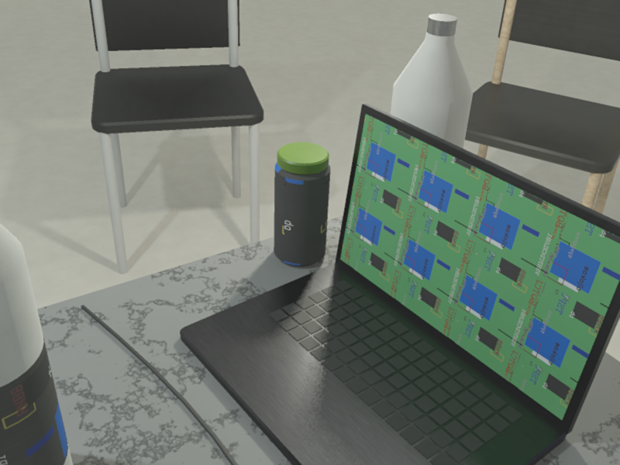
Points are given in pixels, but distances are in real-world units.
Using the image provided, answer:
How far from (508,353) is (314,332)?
0.663 feet

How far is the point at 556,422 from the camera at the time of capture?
62.7cm

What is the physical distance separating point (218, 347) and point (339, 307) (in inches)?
5.82

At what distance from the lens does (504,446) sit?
0.604 m

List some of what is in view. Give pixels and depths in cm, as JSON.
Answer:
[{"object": "jar", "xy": [301, 203], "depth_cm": 79.3}, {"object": "laptop", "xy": [427, 316], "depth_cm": 73.2}]

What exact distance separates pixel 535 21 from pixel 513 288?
57.83 inches

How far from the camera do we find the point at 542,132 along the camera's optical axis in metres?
1.703

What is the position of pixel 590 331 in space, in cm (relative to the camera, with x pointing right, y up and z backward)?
(24.3, -8.6, -57.9)

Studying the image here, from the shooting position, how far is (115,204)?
177.8 cm

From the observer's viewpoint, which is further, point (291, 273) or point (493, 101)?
point (493, 101)

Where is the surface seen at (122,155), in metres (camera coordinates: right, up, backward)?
(-0.709, 0.292, -2.532)

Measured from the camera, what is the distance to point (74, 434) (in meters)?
0.612

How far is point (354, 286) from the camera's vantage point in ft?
2.620

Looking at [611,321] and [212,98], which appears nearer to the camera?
[611,321]

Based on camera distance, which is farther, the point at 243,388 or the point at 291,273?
the point at 291,273

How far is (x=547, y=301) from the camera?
1.992ft

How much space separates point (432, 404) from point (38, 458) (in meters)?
0.351

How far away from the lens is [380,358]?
0.693 m
